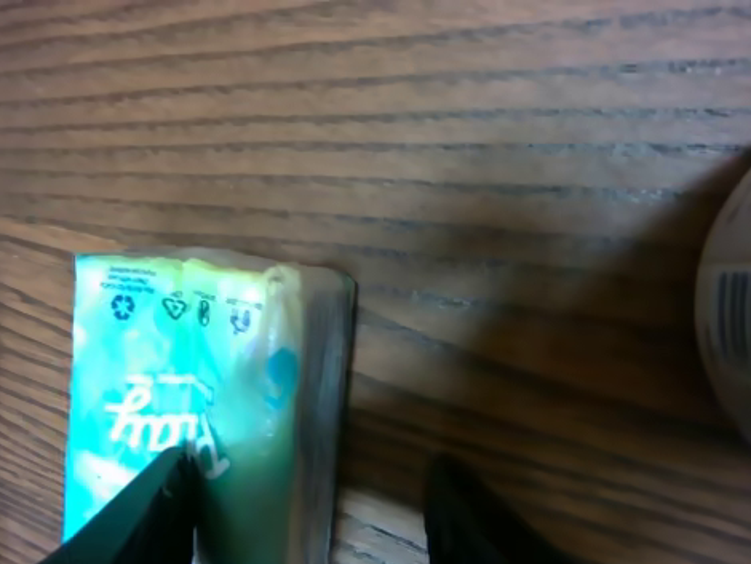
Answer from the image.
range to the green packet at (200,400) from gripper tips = 1 inch
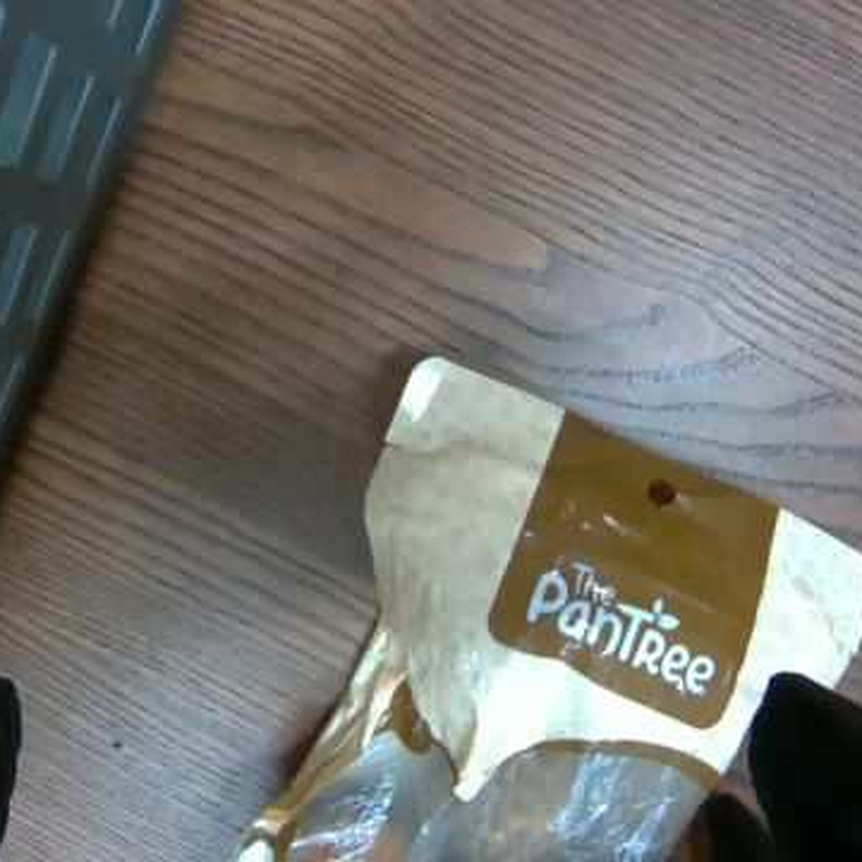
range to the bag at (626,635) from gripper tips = 5 inches
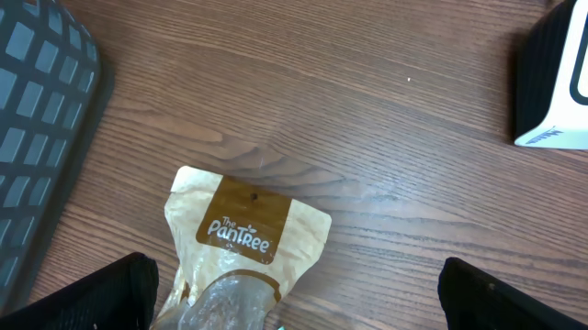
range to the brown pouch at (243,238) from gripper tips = 6 inches
